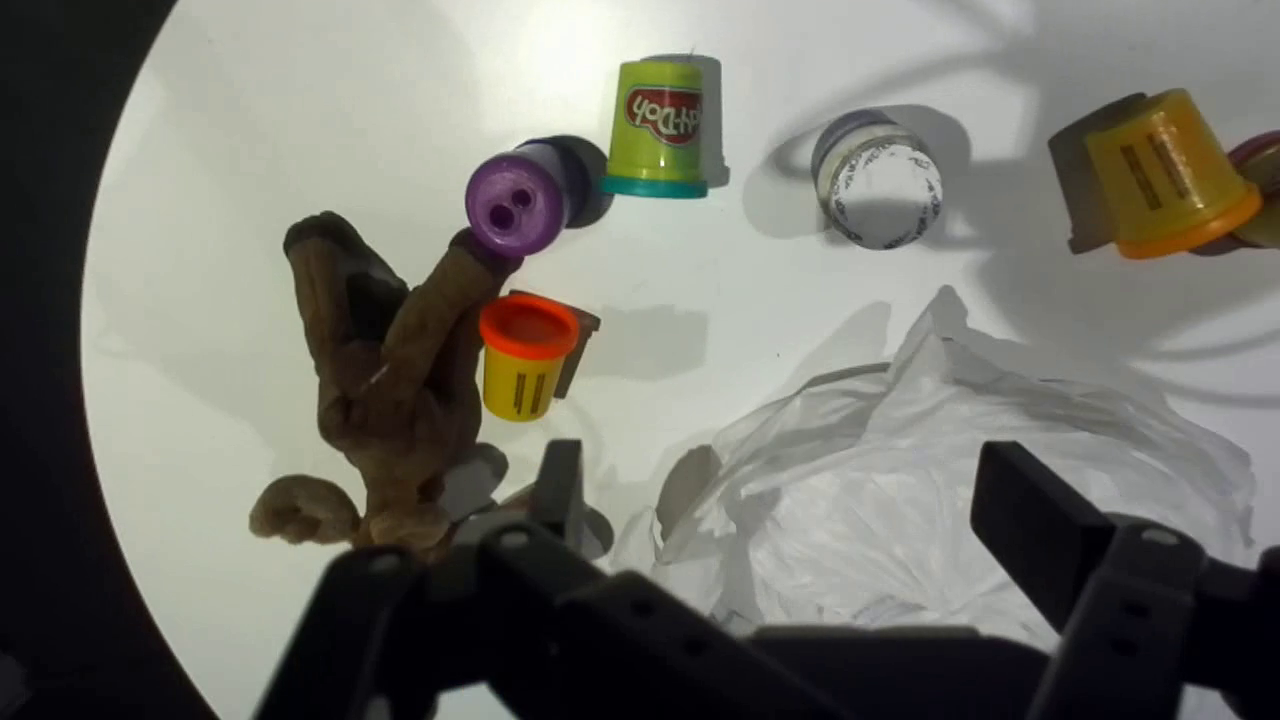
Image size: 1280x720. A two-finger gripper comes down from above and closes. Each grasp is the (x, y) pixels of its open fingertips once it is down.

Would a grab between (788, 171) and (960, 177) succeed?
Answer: Yes

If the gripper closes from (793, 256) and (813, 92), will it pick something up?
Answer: No

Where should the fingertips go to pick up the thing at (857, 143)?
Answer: [[800, 221], [948, 130]]

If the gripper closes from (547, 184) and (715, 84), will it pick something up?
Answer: No

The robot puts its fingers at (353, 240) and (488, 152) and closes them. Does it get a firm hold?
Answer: No

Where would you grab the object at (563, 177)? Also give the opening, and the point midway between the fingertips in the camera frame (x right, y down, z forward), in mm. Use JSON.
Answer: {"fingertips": [[488, 133], [575, 252]], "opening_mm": 67, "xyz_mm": [-53, -80, 345]}

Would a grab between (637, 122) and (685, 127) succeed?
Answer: No

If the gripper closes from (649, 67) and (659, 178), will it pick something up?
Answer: No

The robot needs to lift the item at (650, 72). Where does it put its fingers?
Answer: [[595, 122], [728, 127]]

